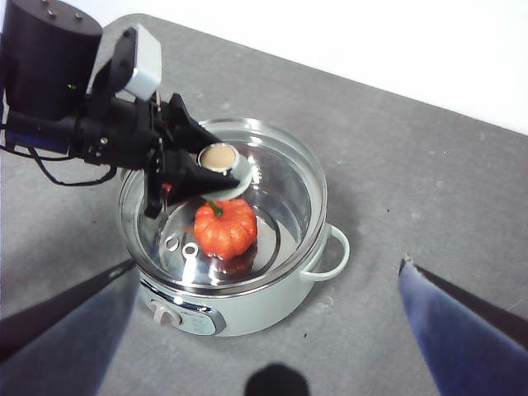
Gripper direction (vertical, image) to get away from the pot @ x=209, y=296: up.
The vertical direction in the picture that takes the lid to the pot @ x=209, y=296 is down.
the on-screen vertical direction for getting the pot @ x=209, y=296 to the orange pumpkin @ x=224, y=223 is up
